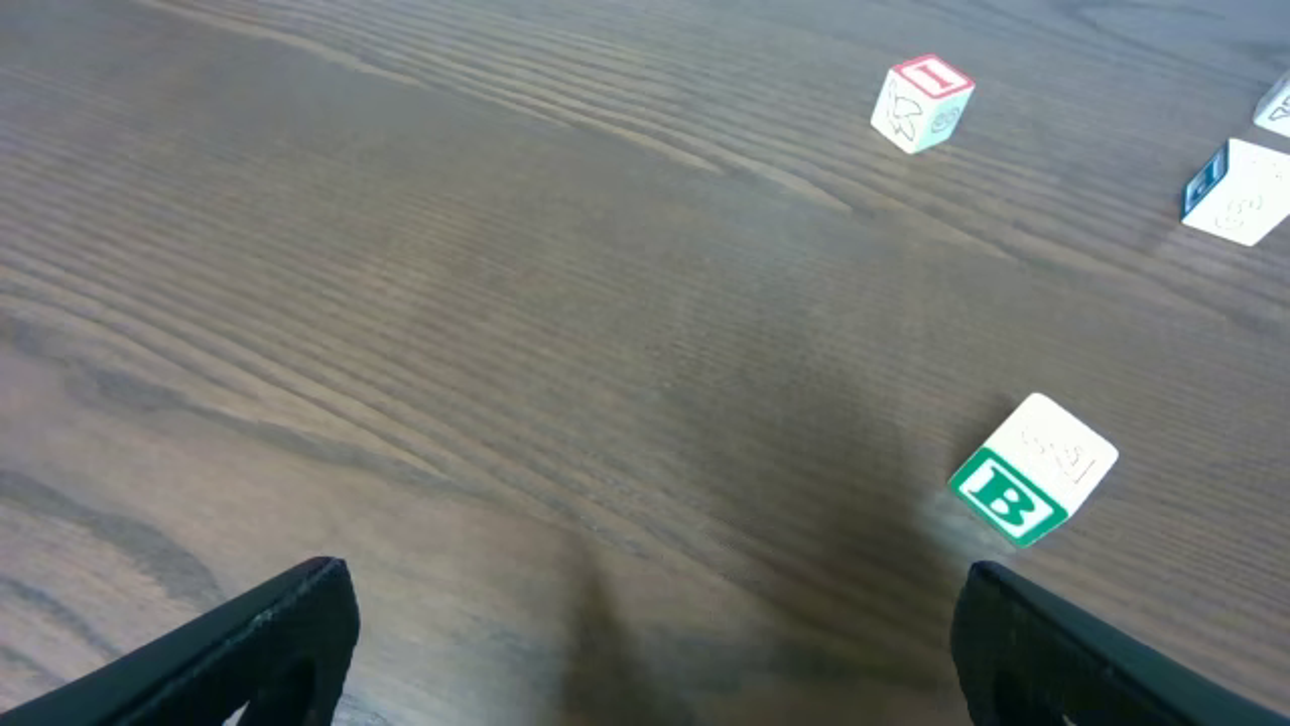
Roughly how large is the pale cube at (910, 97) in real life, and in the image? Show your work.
True size: about 4.2 cm
Edges: (885, 81), (956, 126)
Size in pixels = sqrt((956 - 885)^2 + (126 - 81)^2) = 84 px
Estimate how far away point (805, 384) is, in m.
0.239
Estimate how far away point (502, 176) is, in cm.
29.4
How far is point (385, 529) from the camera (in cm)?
20.1
